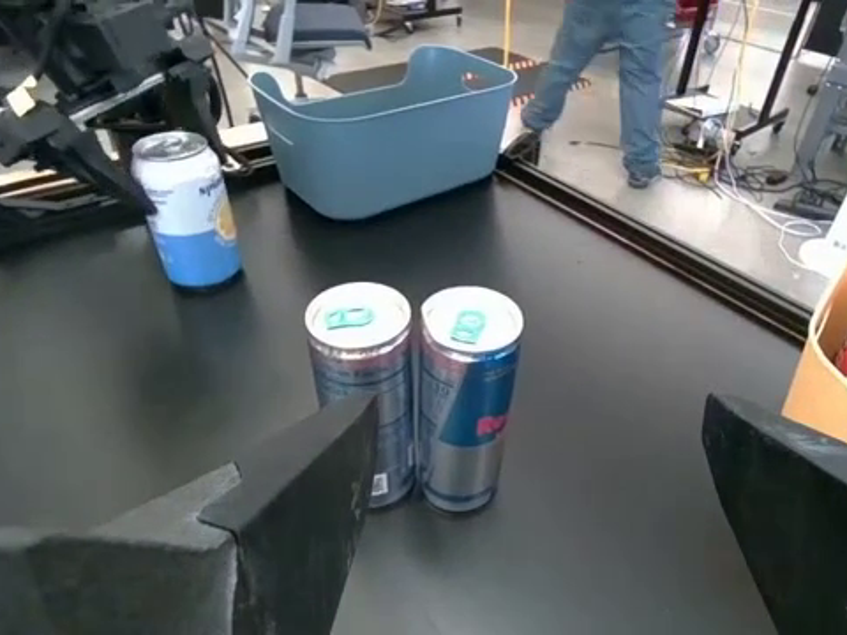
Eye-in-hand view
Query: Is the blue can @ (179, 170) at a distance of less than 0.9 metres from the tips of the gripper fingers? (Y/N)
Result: Y
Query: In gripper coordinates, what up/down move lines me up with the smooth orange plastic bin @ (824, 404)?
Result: down: 0.10 metres
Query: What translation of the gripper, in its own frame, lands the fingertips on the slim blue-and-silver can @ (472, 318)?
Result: left: 0.02 metres; down: 0.05 metres; forward: 0.18 metres
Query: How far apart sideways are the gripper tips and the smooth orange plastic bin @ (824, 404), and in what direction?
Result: right: 0.18 metres
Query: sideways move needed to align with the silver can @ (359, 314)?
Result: left: 0.08 metres
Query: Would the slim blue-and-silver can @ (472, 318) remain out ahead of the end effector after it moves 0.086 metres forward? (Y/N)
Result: Y
